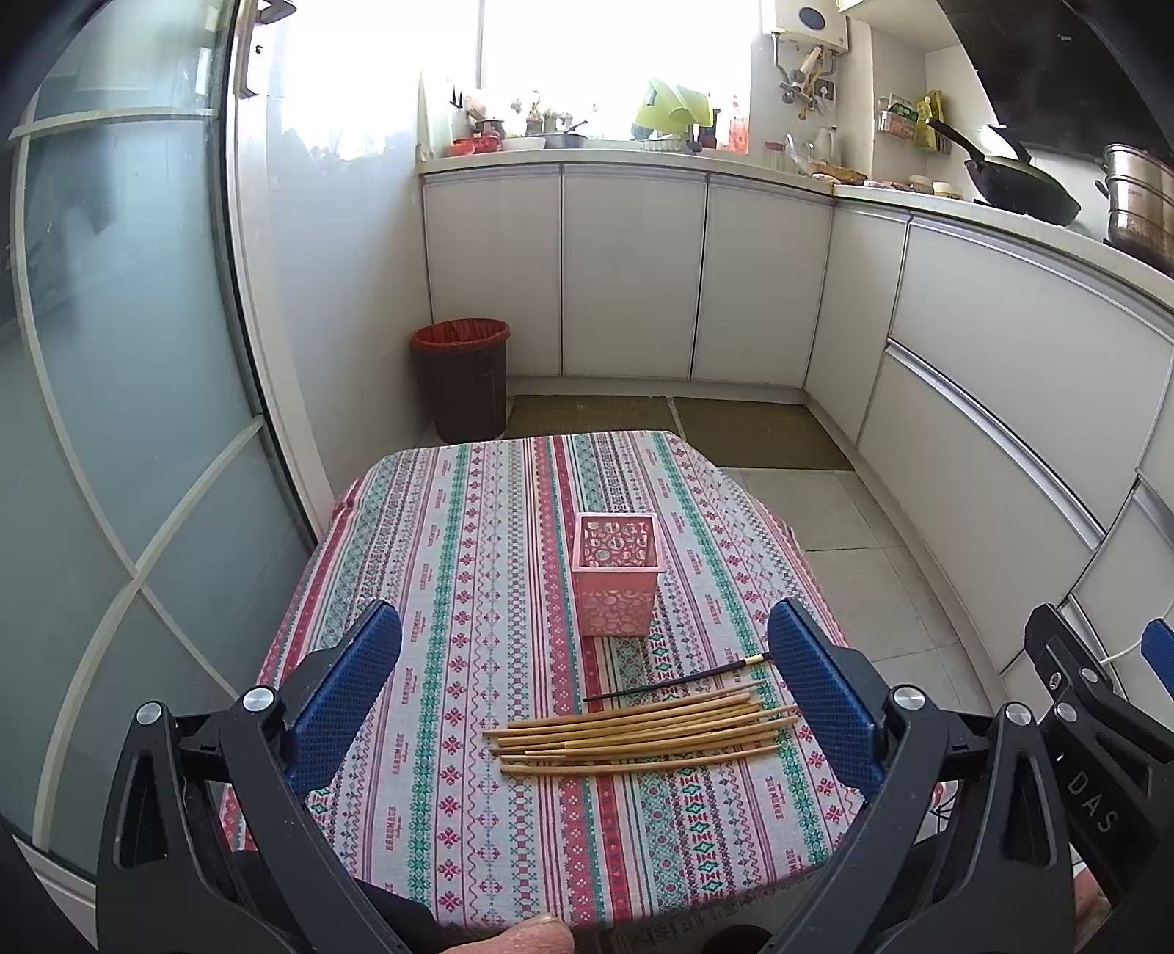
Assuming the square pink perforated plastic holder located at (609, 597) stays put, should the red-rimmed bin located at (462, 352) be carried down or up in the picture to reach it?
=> down
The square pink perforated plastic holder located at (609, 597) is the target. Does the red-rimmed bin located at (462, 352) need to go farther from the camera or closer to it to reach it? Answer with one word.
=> closer
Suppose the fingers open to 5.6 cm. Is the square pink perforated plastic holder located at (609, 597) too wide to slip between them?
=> yes
